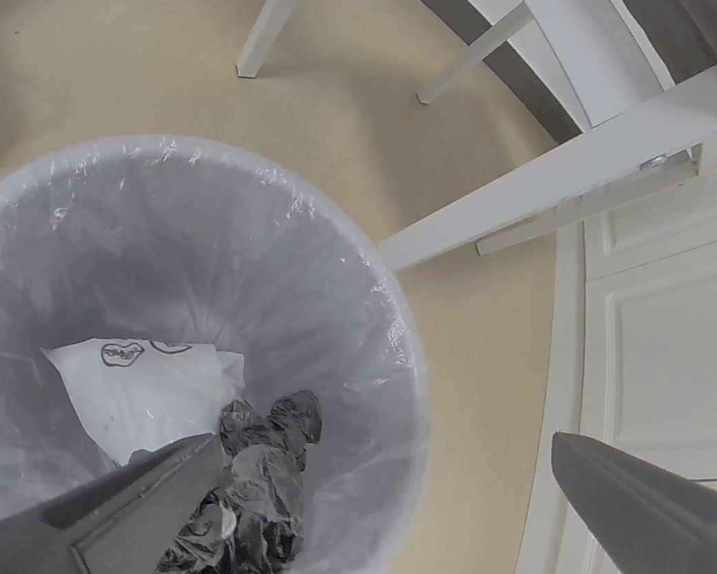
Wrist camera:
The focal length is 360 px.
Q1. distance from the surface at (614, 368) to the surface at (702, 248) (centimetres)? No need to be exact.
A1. 27

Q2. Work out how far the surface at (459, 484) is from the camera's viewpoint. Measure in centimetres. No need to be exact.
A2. 49

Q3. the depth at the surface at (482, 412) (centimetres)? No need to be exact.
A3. 55

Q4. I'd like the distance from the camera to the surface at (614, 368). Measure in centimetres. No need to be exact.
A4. 54

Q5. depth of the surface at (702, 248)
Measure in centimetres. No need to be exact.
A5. 47

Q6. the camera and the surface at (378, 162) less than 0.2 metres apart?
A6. No

